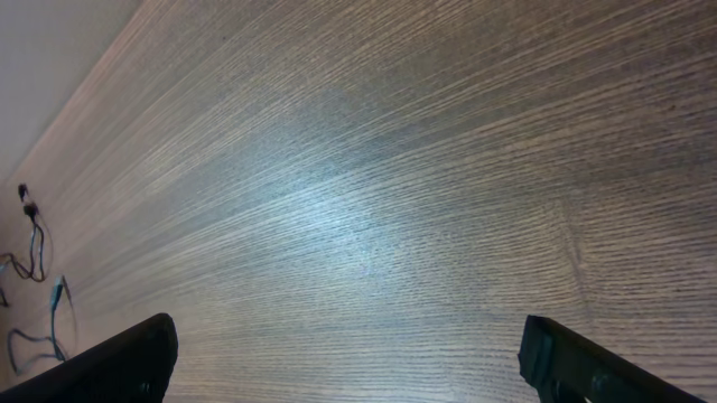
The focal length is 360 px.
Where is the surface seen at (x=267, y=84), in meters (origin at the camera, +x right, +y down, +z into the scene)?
(-0.064, -0.085, 0.266)

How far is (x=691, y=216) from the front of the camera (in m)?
0.142

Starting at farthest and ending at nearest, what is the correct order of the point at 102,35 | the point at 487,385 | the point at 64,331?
1. the point at 64,331
2. the point at 102,35
3. the point at 487,385

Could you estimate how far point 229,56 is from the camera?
0.287 meters

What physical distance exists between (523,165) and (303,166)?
0.463 feet

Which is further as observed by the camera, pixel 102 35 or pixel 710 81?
pixel 102 35

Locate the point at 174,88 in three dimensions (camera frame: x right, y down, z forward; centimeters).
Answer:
(-16.7, -10.3, 33.3)

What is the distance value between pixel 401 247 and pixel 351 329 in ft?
0.230

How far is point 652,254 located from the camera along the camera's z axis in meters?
0.149

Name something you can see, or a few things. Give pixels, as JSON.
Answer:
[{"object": "cables", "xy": [34, 241]}]

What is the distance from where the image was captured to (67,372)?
0.204ft

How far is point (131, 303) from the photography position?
42.0 centimetres

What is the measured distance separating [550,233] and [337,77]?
0.151m

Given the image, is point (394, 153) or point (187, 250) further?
point (187, 250)

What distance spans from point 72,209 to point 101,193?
10.2cm

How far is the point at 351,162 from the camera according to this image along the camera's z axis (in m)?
0.230

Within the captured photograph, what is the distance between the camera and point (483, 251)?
188 mm

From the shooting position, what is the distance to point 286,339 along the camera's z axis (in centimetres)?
27.7
